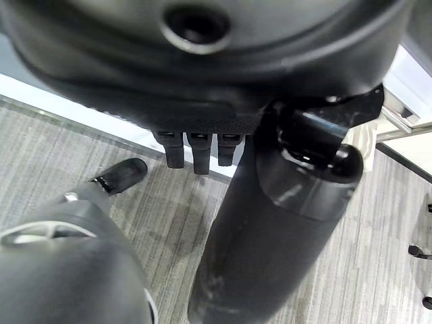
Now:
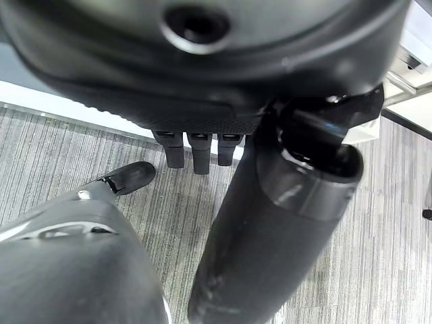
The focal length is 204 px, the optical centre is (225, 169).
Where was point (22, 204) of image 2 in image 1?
[5, 197]
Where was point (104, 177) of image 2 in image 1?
[96, 177]
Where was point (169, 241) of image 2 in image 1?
[151, 252]
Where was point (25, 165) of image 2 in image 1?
[15, 157]
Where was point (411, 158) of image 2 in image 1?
[401, 194]
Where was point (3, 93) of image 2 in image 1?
[3, 86]
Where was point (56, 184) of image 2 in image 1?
[43, 180]
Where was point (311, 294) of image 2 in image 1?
[289, 321]
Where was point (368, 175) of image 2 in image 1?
[359, 205]
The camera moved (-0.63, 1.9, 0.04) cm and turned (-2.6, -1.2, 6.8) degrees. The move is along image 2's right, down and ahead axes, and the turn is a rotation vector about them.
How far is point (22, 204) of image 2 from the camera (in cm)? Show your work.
In image 1: (5, 197)
Lens distortion: small
Without the rotation = (5, 197) rotated by (2.6, 1.2, -6.8) degrees = (20, 212)
Parallax in y = 212 - 204 = 8 px, too small to triangulate
Depth ≈ 45.5 cm
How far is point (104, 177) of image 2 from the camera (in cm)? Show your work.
In image 1: (96, 177)
Lens distortion: small
Without the rotation = (96, 177) rotated by (2.6, 1.2, -6.8) degrees = (103, 182)
Parallax in y = 182 - 177 = 5 px, too small to triangulate
Depth ≈ 48.9 cm
